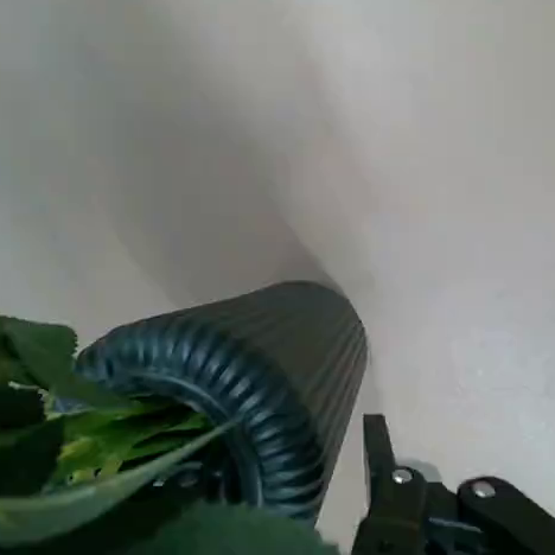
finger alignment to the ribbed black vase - 0.01 m left and 0.03 m up
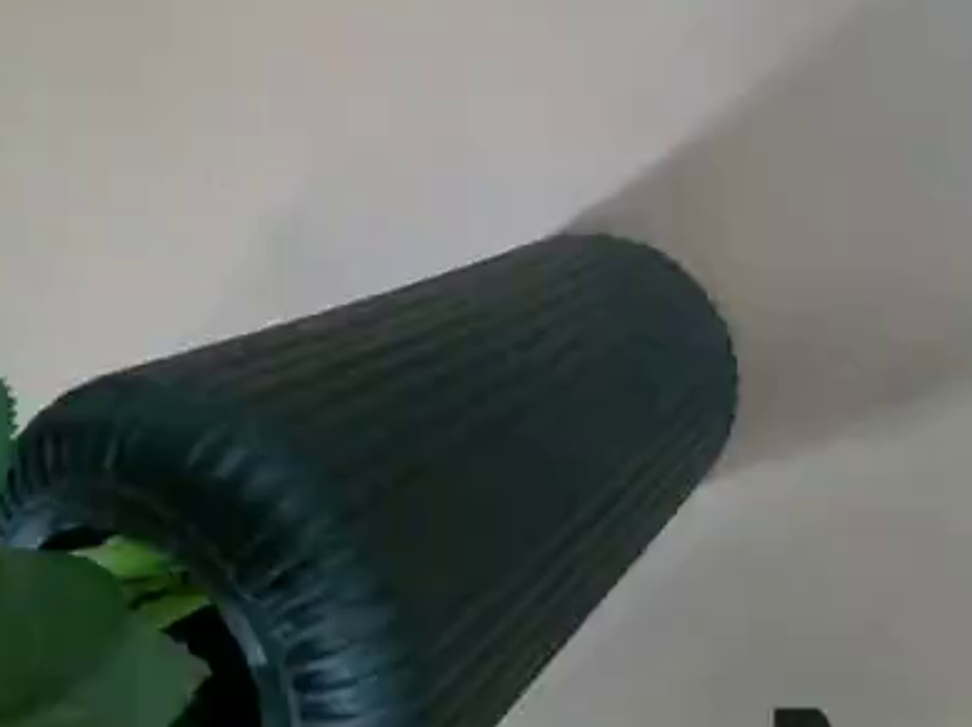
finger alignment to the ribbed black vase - 0.01 m left and 0.04 m up
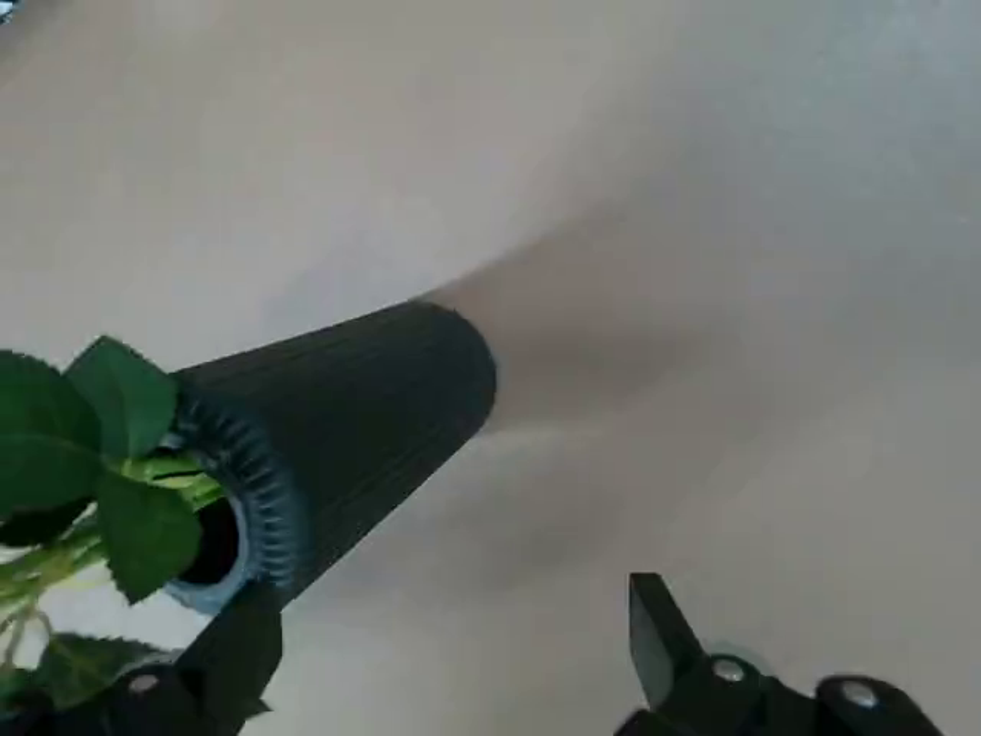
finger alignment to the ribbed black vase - 0.05 m left and 0.03 m up
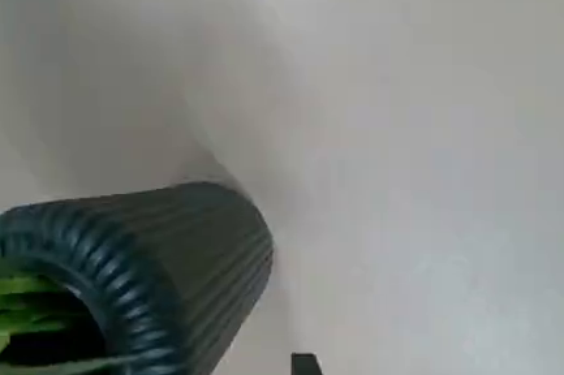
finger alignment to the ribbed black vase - 0.01 m left and 0.03 m up
